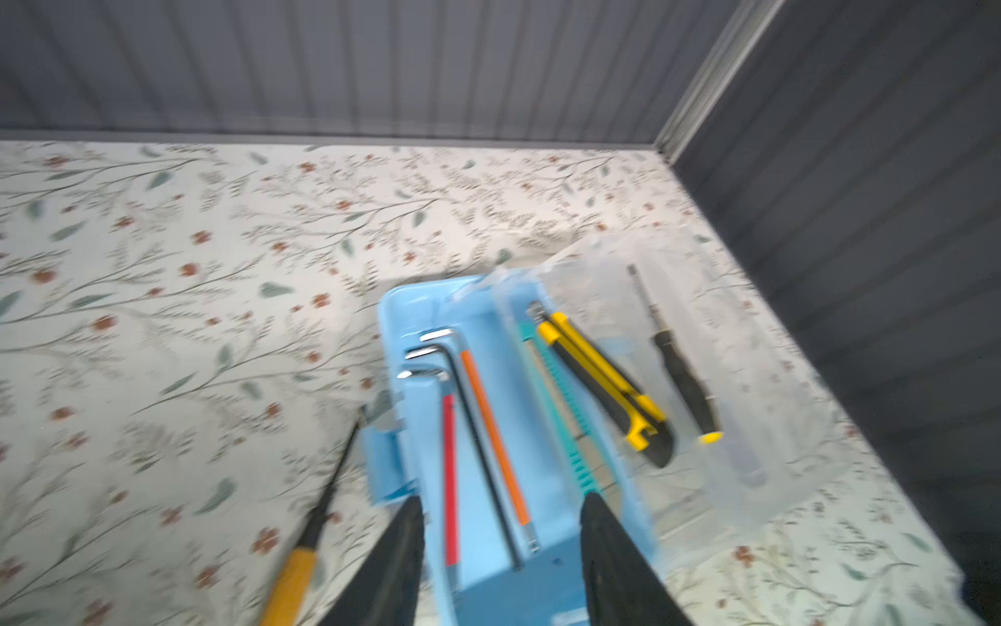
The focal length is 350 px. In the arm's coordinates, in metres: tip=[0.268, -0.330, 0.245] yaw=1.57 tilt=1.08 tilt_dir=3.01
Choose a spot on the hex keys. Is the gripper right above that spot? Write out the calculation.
Hex keys: pixel (492, 429)
Going straight down, the gripper lands at: (437, 549)
Error right in the picture ≈ 0.048 m
Error up in the picture ≈ 0.093 m
Picture right, in the arm's axes = (cos(yaw), sin(yaw)) = (cos(1.57), sin(1.57)) = (0.001, 1.000)
Picture up, in the arm's axes = (-sin(yaw), cos(yaw)) = (-1.000, 0.001)
Move = error right × picture right + error up × picture up = 0.048 × (0.001, 1.000) + 0.093 × (-1.000, 0.001) = (-0.093, 0.048) m
Target = tip + move = (0.268, -0.330) + (-0.093, 0.048) = (0.175, -0.282) m
Distance to move = √((-0.093)² + 0.048²) = 0.105 m
Lined up (within 0.02 m)? 0.105 ≥ 0.02, so no
